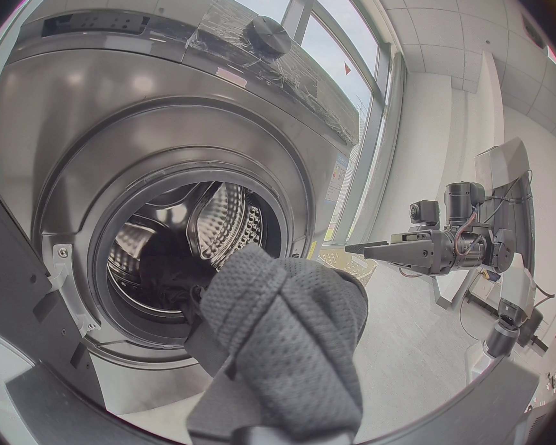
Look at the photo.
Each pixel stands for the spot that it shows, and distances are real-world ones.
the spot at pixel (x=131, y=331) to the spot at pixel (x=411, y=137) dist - 2818mm
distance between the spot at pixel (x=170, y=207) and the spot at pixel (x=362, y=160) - 2005mm
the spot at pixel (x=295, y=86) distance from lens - 188mm
